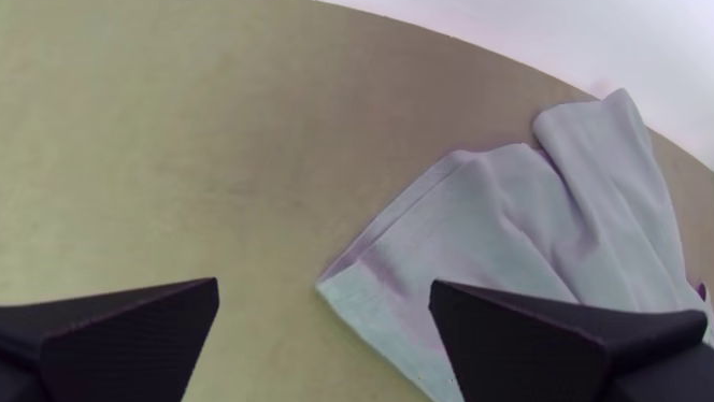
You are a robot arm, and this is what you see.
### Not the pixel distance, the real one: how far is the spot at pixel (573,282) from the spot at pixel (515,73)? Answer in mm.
176 mm

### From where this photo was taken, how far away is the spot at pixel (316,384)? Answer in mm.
175 mm

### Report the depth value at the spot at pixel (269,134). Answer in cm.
19.8 cm

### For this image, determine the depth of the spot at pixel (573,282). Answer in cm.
23.4 cm

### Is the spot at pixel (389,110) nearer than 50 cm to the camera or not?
Yes

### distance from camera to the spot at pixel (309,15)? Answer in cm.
22.6 cm

